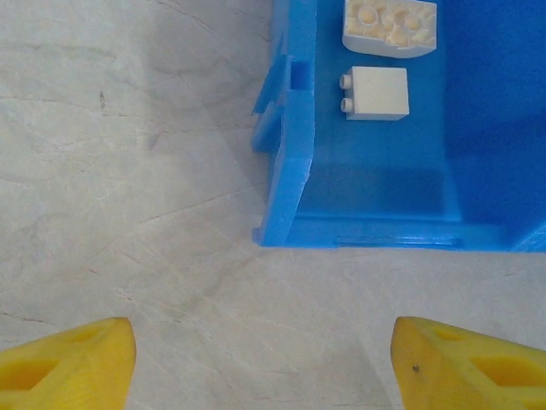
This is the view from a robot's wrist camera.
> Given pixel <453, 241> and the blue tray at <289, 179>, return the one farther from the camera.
Pixel <453, 241>.
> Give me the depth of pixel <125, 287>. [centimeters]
23 cm.
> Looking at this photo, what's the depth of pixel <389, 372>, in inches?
10 in.
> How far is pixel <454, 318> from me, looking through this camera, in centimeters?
26 cm.
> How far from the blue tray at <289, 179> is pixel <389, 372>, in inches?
7 in.
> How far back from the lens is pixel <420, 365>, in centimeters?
8 cm.
